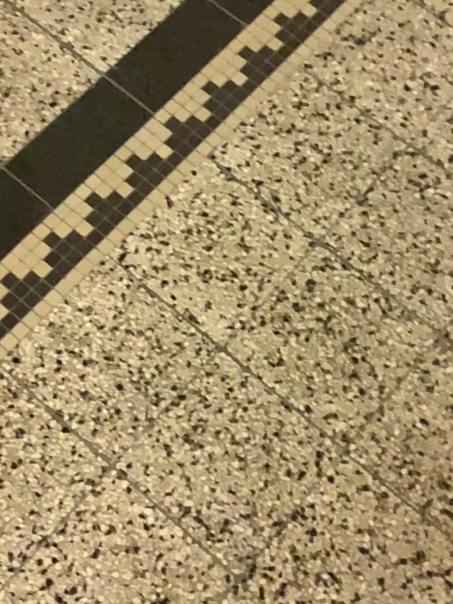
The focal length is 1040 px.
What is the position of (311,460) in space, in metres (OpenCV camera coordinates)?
(0.10, 0.19, 1.28)

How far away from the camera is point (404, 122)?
146 cm

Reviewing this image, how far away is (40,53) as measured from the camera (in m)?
1.49

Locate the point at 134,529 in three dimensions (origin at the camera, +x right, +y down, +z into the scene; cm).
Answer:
(-11, 27, 125)

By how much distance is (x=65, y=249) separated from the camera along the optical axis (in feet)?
4.52

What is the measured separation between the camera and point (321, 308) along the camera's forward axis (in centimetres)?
136

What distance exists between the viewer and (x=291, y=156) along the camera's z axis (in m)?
1.44

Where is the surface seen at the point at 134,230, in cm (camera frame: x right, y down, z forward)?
(-12, -10, 139)

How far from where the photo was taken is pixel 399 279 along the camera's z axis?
1372mm

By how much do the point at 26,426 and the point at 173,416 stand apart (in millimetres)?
182

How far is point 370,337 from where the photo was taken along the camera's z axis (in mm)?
1342

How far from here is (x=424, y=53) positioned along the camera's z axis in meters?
1.51

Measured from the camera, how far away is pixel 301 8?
1.53m
